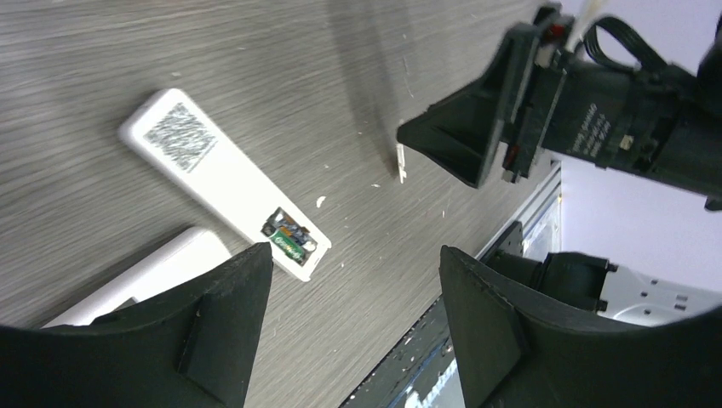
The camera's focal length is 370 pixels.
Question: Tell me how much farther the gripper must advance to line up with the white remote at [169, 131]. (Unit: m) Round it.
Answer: 0.06 m

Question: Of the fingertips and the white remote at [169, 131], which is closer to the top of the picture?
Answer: the white remote at [169, 131]

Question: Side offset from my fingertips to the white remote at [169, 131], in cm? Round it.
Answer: 9 cm to the left

